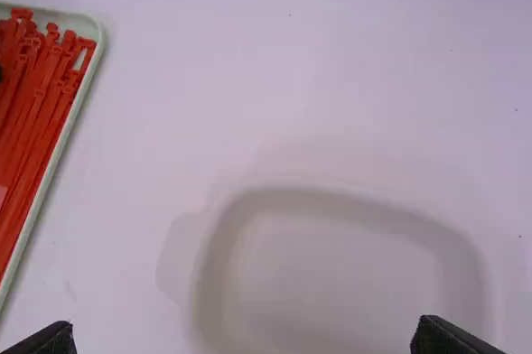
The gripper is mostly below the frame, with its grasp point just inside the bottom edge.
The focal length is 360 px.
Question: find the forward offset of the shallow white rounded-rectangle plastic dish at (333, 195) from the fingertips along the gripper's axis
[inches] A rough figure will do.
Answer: Around 7 in.

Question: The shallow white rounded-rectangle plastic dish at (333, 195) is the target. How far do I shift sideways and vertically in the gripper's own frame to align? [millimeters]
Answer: 70 mm right / 40 mm down.

